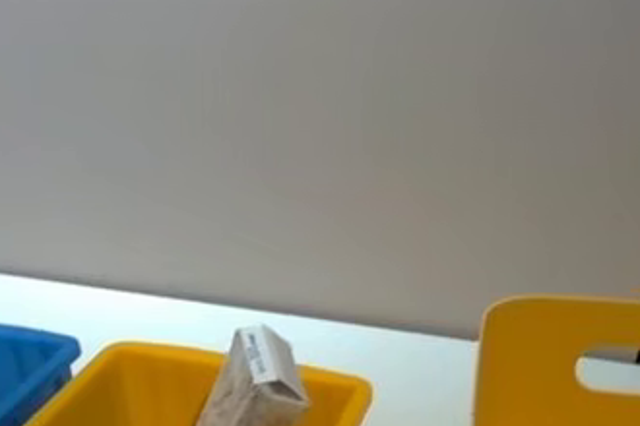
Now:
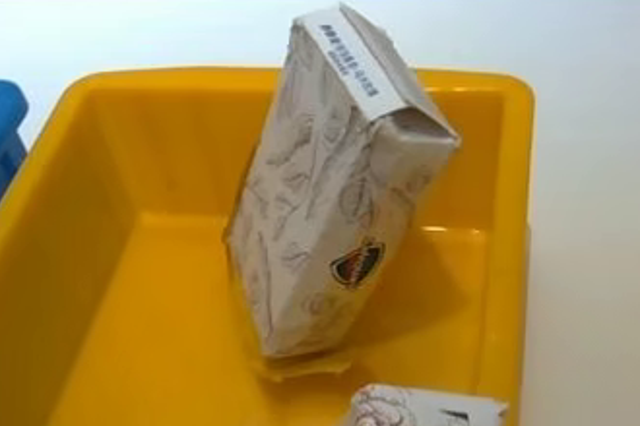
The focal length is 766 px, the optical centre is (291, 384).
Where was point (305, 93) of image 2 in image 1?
[234, 368]
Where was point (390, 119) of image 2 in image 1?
[268, 385]
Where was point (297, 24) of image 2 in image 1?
[238, 331]
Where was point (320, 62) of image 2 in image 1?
[243, 352]
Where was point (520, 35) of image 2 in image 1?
[414, 361]
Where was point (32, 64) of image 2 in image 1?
[92, 331]
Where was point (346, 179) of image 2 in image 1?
[241, 414]
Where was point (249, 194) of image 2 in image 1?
[199, 423]
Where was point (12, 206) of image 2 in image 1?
[55, 404]
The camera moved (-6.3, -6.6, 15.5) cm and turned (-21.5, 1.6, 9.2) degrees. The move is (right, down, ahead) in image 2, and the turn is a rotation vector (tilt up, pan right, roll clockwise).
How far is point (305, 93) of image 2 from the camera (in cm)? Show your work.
In image 1: (234, 368)
Lens distortion: small
Corrected for the turn = (234, 368) rotated by (21.5, -1.6, -9.2) degrees = (180, 77)
Shift in x = 180 - 305 = -125 px
Pixels from centre = 180 - 291 = -111 px
Depth = (focal length * move right - pixels from centre * move ahead) / shift = (766 * (-6.3) - (-111) * 15.5) / (-125) = (-4825.8 - (-1720.5)) / (-125) = -3105.3 / (-125) = 24.8 cm
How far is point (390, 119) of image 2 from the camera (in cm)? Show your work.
In image 1: (268, 385)
Lens distortion: small
Corrected for the turn = (268, 385) rotated by (21.5, -1.6, -9.2) degrees = (220, 91)
Shift in x = 220 - 390 = -170 px
Pixels from centre = 220 - 291 = -71 px
Depth = (focal length * move right - pixels from centre * move ahead) / shift = (766 * (-6.3) - (-71) * 15.5) / (-170) = (-4825.8 - (-1100.5)) / (-170) = -3725.3 / (-170) = 21.9 cm
